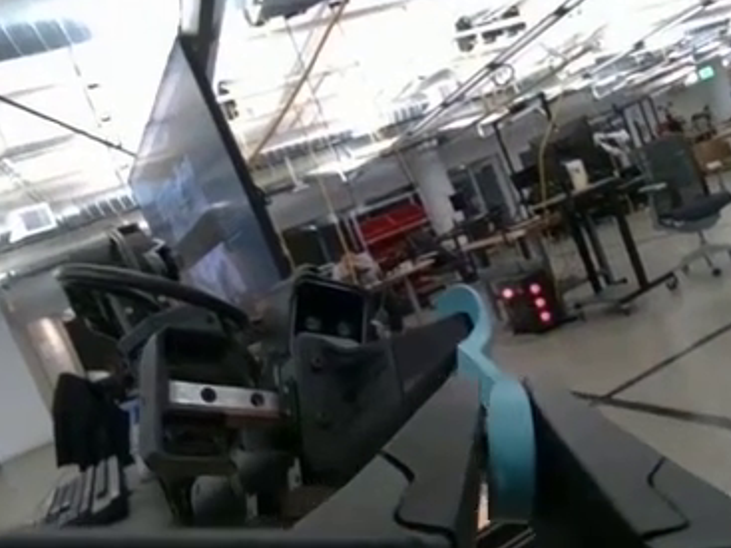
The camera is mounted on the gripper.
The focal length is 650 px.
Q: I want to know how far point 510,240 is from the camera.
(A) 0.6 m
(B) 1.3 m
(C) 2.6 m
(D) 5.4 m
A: D
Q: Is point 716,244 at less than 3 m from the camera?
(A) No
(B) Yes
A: A
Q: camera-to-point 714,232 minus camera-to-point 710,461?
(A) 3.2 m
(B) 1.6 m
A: A
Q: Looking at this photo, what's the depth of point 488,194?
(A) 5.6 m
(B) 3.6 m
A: A
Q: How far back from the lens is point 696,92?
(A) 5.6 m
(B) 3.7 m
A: A
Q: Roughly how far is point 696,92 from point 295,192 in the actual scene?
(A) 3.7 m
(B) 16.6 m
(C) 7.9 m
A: A
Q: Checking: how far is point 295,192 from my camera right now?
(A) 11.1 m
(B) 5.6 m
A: B
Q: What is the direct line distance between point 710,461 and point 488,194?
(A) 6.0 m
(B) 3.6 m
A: B
